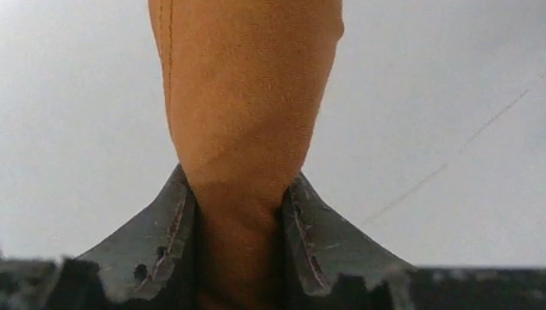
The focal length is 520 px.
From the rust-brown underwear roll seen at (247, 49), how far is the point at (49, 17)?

29.1 cm

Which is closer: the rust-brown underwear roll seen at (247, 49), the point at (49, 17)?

the rust-brown underwear roll seen at (247, 49)

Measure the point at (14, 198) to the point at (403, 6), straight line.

28.4 cm

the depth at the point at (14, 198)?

35.1 cm

